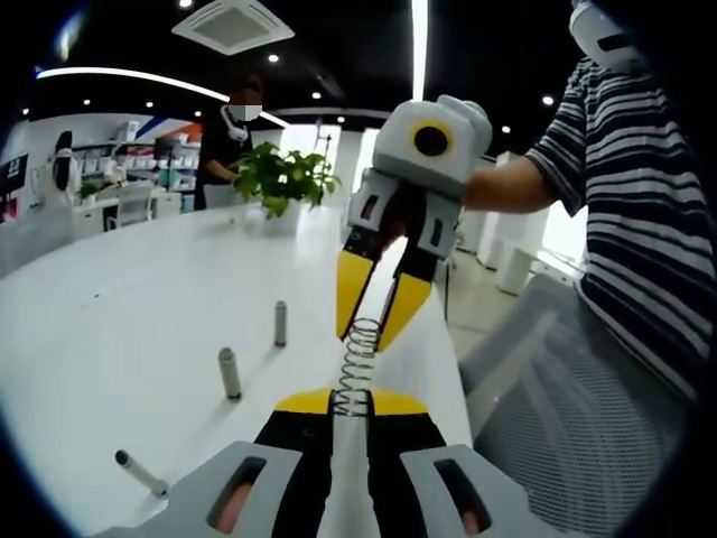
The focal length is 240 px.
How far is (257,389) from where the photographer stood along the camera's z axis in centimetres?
19.9

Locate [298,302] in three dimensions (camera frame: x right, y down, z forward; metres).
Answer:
(-0.092, 0.039, 0.376)

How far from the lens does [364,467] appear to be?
5.60 inches

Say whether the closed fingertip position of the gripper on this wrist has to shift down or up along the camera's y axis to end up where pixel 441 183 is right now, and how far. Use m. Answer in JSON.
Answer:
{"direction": "up", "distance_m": 0.131}

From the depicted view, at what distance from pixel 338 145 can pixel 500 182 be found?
204.03 inches

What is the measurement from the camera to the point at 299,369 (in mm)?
239

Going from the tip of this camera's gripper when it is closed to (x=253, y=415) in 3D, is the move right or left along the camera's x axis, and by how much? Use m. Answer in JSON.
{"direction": "left", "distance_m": 0.093}

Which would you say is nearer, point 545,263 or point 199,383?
point 199,383

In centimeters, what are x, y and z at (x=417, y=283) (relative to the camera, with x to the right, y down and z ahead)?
(3.6, 0.3, 13.3)

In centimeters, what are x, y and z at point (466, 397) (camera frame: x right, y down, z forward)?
(14.9, 16.0, 26.4)

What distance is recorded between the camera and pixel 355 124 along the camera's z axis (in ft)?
14.56

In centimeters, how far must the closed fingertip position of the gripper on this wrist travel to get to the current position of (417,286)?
6.5

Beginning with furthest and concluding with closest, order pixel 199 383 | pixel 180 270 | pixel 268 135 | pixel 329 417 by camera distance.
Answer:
1. pixel 268 135
2. pixel 180 270
3. pixel 199 383
4. pixel 329 417

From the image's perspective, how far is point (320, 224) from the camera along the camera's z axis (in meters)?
1.10

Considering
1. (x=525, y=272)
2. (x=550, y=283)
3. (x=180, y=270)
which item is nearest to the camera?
(x=550, y=283)

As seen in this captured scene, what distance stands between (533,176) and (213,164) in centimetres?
143.3

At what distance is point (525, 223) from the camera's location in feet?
11.65

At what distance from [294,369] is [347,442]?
0.333ft

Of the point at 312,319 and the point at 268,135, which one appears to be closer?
the point at 312,319

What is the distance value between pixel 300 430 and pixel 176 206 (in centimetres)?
340.9

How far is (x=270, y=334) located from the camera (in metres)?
0.28

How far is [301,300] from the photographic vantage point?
15.14 inches

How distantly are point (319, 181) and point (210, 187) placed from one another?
0.82 meters

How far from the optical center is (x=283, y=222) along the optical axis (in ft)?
2.53

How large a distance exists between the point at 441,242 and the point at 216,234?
2.464ft

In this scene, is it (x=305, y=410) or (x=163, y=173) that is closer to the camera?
(x=305, y=410)

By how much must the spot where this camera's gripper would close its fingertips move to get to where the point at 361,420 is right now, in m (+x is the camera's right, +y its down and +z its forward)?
(0.002, 0.071, 0.073)
